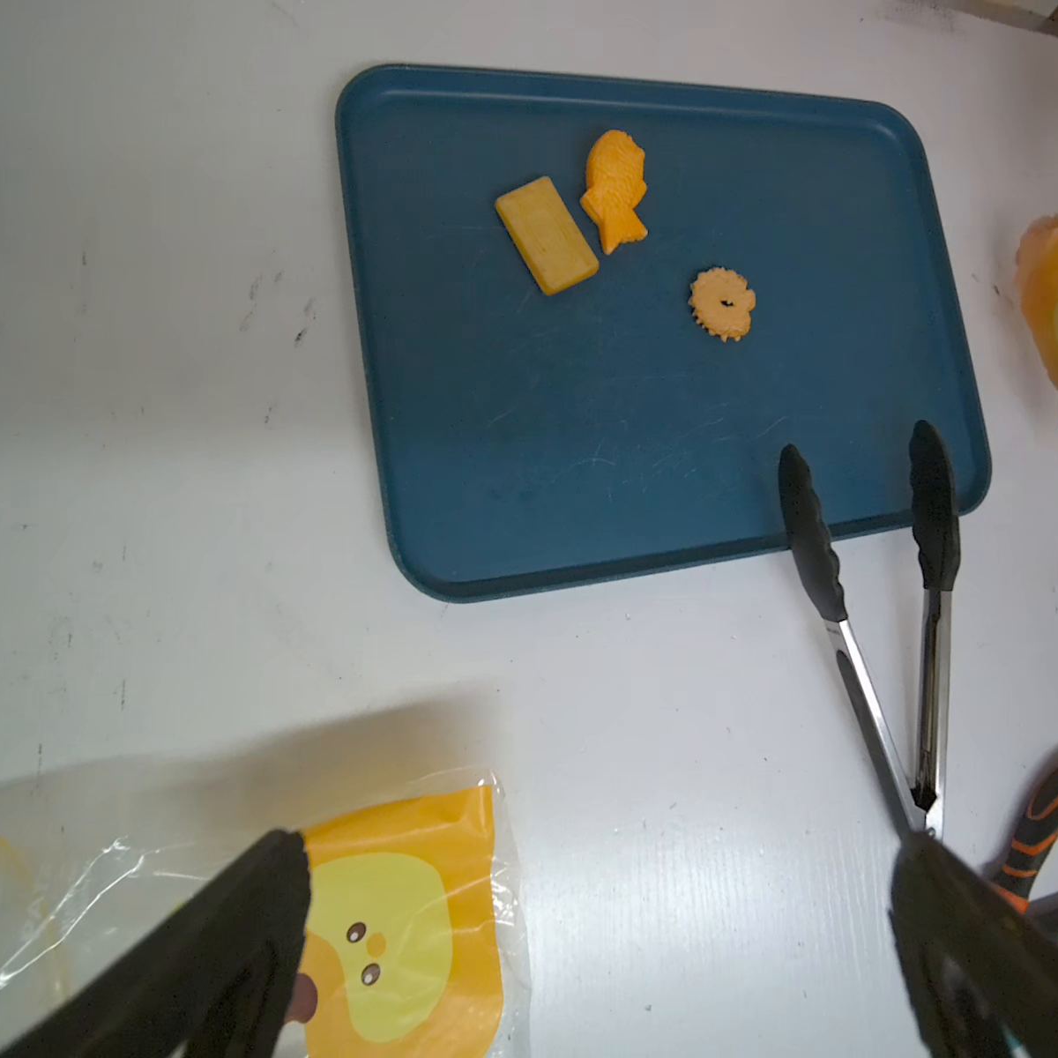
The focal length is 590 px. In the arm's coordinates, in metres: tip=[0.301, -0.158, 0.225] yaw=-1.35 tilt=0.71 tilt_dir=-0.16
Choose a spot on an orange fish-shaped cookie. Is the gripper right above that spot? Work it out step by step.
Orange fish-shaped cookie: pixel (612, 196)
Spot straight below the gripper: (469, 715)
Offset right in the picture ~ 0.065 m
Offset up in the picture ~ 0.263 m
Picture right, in the arm's axes = (cos(yaw), sin(yaw)) = (cos(-1.35), sin(-1.35)) = (0.219, -0.976)
Picture up, in the arm's axes = (-sin(yaw), cos(yaw)) = (0.976, 0.219)
Move = offset right * picture right + offset up * picture up = 0.065 * (0.219, -0.976) + 0.263 * (0.976, 0.219) = (0.271, -0.006) m
Target = tip + move = (0.301, -0.158) + (0.271, -0.006) = (0.572, -0.164) m
Distance to move = sqrt(0.271**2 + (-0.006)**2) = 0.271 m
Lined up (within 0.02 m)? 0.271 >= 0.02, so no
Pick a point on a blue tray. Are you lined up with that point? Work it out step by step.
Blue tray: pixel (582, 435)
Spot straight below the gripper: (469, 715)
Offset right in the picture ~ 0.054 m
Offset up in the picture ~ 0.136 m
Picture right, in the arm's axes = (cos(yaw), sin(yaw)) = (cos(-1.35), sin(-1.35)) = (0.219, -0.976)
Picture up, in the arm's axes = (-sin(yaw), cos(yaw)) = (0.976, 0.219)
Move = offset right * picture right + offset up * picture up = 0.054 * (0.219, -0.976) + 0.136 * (0.976, 0.219) = (0.145, -0.023) m
Target = tip + move = (0.301, -0.158) + (0.145, -0.023) = (0.446, -0.181) m
Distance to move = sqrt(0.145**2 + (-0.023)**2) = 0.147 m
Lined up (within 0.02 m)? 0.147 >= 0.02, so no
